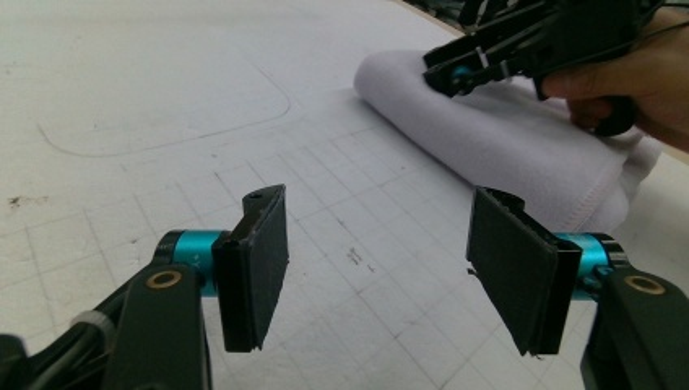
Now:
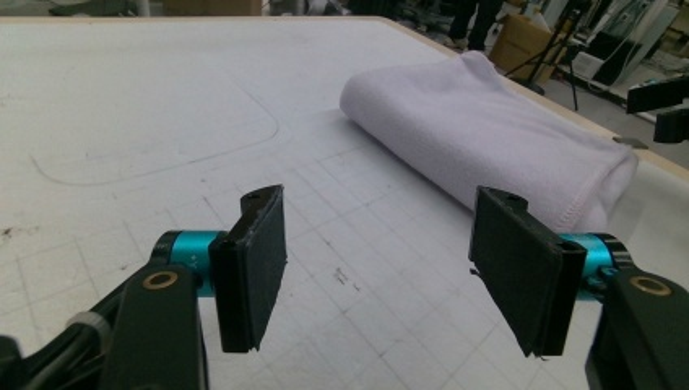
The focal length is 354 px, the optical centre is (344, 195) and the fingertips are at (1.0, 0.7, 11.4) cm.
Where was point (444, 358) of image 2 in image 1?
[460, 341]
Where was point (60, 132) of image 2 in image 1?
[68, 102]
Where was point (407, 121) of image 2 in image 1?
[419, 105]
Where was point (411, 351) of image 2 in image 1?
[427, 334]
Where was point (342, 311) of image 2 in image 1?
[356, 291]
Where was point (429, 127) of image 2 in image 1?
[442, 114]
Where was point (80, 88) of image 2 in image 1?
[87, 58]
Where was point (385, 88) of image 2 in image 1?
[399, 72]
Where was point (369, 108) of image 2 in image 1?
[383, 90]
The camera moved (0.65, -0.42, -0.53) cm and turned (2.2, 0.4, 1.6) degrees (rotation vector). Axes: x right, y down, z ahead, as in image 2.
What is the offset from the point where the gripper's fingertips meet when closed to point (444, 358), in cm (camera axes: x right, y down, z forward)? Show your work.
Same point in image 1: (460, 341)
Lens distortion: small
Corrected for the turn = (460, 341) rotated by (-2.2, -0.4, -1.6) degrees = (463, 353)
Parallax in x = 463 − 444 = 19 px
Pixels from centre = 463 − 344 = 119 px
Depth = (focal length × move right − pixels from centre × move ahead) / parallax = (354 × 0.65 − 119 × (-0.53)) / 19 = (230.1 − (-63.07)) / 19 = 293.17 / 19 = 15.4 cm
Right of the camera = (x − centre x) × depth / focal length = (444 − 344) × 15.4 / 354 = 4.4 cm
Down from the camera = (y − centre y) × depth / focal length = (358 − 195) × 15.4 / 354 = 7.1 cm
Offset = (right, down, depth) − fingertips = (4.4, 7.1, 15.4) − (1.0, 0.7, 11.4) = (3.4, 6.4, 4.0) cm
Between the fingers? no
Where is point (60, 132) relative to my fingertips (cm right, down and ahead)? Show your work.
Same point in image 1: (68, 102)
Lens distortion: small
Corrected for the turn = (68, 102) rotated by (-2.2, -0.4, -1.6) degrees = (64, 124)
Parallax in y = 124 − 132 = -8 px, too small to triangulate
Estimated depth ≈ 20.5 cm
Right of the camera ≈ -16.6 cm
Down from the camera ≈ -3.7 cm
Offset = (right, down, depth) − fingertips = (-16.6, -3.7, 20.5) − (1.0, 0.7, 11.4) = (-17.6, -4.4, 9.1) cm
Between the fingers? no
